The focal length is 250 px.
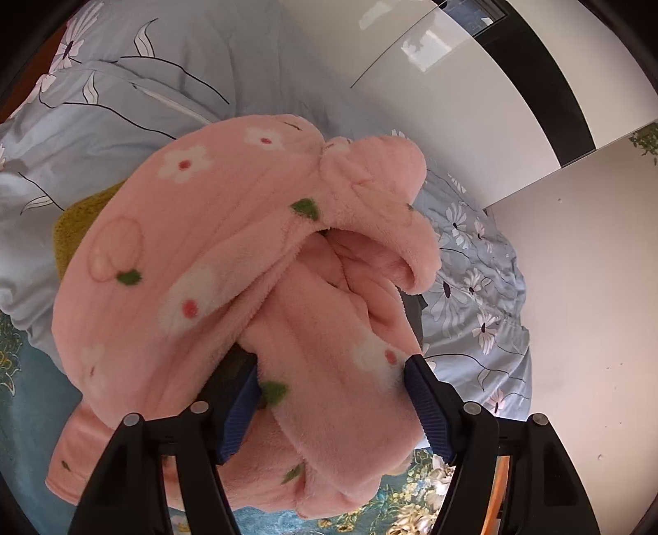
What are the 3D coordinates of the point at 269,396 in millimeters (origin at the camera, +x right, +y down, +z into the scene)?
(-25, 46, 93)

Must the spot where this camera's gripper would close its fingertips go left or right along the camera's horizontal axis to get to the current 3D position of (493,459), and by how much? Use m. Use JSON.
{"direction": "right", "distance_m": 0.048}

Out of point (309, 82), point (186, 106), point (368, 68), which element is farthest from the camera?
point (368, 68)

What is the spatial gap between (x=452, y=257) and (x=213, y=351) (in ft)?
2.635

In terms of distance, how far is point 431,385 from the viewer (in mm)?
86

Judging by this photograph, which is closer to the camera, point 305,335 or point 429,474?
point 305,335

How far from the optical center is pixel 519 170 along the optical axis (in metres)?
1.100

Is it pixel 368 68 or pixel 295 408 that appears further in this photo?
pixel 368 68

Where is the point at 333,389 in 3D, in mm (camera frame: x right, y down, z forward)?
(1, 43, 97)

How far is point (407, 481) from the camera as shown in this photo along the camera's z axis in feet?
1.486

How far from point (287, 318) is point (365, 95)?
1.331m

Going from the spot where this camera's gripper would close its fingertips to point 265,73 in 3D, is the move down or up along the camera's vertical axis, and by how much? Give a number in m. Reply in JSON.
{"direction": "up", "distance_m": 0.454}

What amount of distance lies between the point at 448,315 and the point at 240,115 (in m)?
0.660

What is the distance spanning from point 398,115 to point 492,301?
1.014 m

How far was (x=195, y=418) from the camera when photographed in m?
0.065

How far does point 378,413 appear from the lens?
0.095m

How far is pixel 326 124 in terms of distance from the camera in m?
0.512

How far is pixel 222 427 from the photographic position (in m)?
0.065

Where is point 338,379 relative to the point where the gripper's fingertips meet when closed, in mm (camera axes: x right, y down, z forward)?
(3, 4, -32)

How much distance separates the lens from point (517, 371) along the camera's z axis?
751 mm

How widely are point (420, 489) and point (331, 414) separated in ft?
2.126

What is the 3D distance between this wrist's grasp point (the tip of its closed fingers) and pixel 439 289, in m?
0.570

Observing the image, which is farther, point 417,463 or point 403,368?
point 417,463

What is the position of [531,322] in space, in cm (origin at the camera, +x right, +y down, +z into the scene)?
(147.5, 28.0, 142.0)

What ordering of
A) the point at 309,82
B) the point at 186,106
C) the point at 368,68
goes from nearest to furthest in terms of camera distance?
1. the point at 186,106
2. the point at 309,82
3. the point at 368,68

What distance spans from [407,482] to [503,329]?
66.1 cm

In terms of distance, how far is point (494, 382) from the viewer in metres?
0.624
